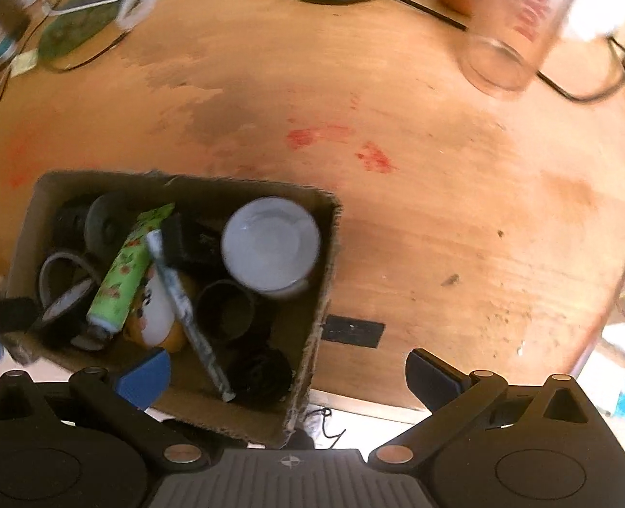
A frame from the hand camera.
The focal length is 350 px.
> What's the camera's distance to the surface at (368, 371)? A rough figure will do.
Somewhere near 10 in.
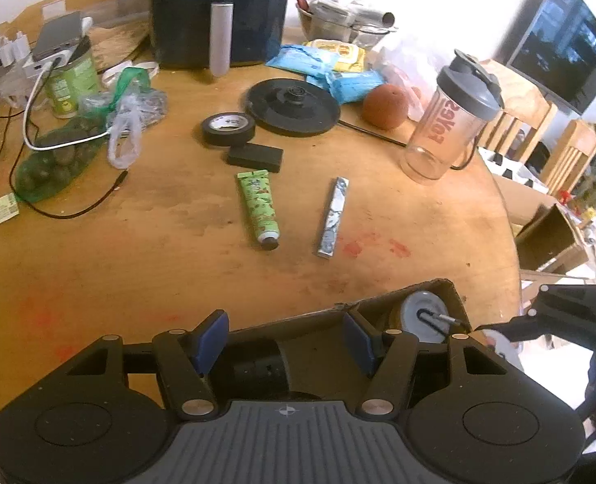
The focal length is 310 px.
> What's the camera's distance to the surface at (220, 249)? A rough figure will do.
Somewhere near 12 in.
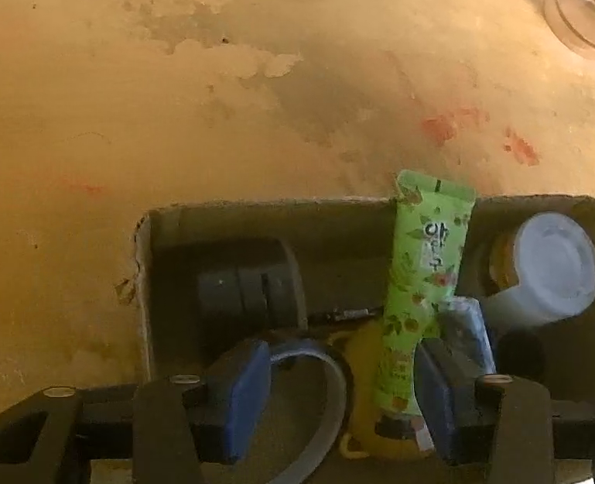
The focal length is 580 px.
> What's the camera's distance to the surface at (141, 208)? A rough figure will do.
Somewhere near 11 in.
